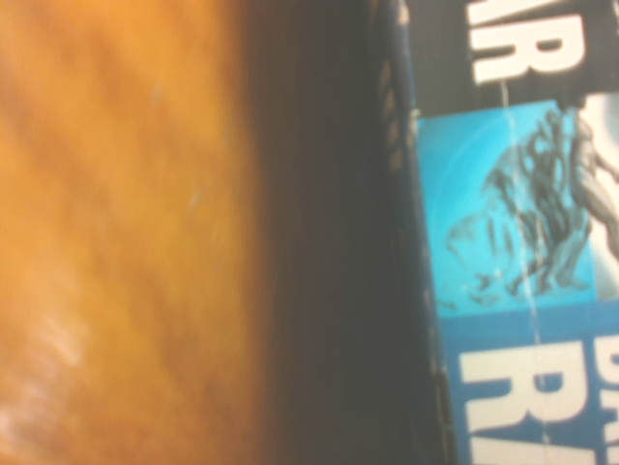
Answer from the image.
Question: Camera-to-spot at pixel (235,387) range? Tell me briefly.
Answer: Estimated at 13.1 cm.

Question: is the camera less than 8 cm away from the spot at pixel (253,329)
(Y/N)
Answer: N.

Question: How far back from the lens is the spot at pixel (218,381)? Tell me briefly.
Answer: 13.0 cm from the camera.

Question: Where along the depth axis is the spot at pixel (278,420), counting from the camera? Tell me briefly.
Answer: I'd estimate 13.1 cm.

Question: Distance from camera to the spot at pixel (274,321): does it exceed 8.2 cm? (Y/N)
Answer: Y.

Question: In this picture, how far from the camera is the spot at pixel (231,423)? Tell me briefly.
Answer: Estimated at 13.1 cm.

